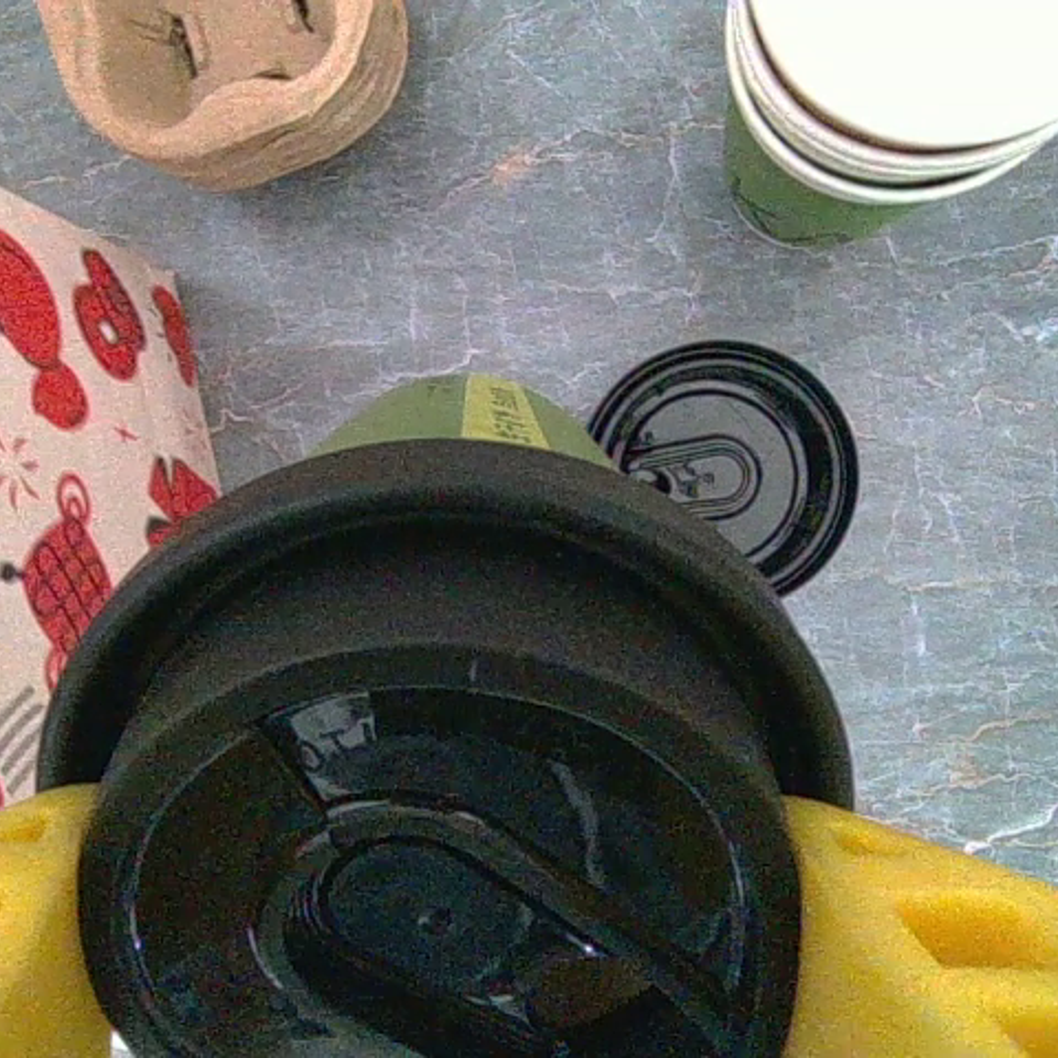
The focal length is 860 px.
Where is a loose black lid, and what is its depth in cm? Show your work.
Location: (726, 463)
Endpoints: (641, 363), (850, 526)
Size in pixels = √((850 − 641)² + (526 − 363)²) = 265 px
True size ≈ 8.5 cm
Depth = focal length × true size / size in pixels = 860 × 8.5 / 265 = 27.6 cm
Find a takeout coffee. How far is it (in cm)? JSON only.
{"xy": [446, 772], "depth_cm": 8.0}
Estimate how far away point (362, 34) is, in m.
0.26
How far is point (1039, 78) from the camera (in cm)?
17.3
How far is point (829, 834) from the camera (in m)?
0.08
